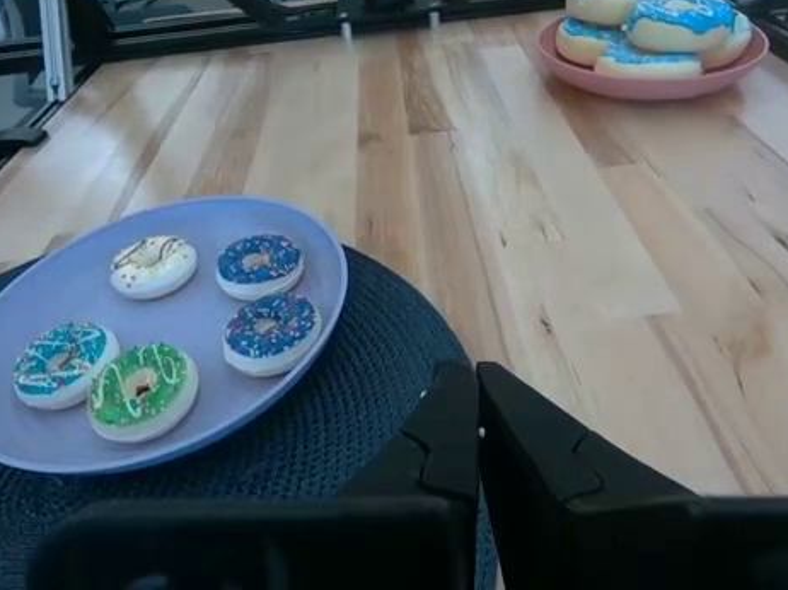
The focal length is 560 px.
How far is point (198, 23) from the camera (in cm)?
69.2
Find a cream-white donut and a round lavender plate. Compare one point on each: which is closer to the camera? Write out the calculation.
Cream-white donut: at (152, 266), depth ≈ 32.0 cm
Round lavender plate: at (46, 442), depth ≈ 24.3 cm
Depths: 24.3 < 32.0
Closer to the camera: round lavender plate
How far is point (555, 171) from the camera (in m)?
0.40
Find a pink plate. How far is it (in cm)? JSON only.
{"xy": [618, 87], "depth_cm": 45.7}
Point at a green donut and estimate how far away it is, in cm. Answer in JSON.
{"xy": [144, 386], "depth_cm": 25.2}
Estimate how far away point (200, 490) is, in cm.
23.2
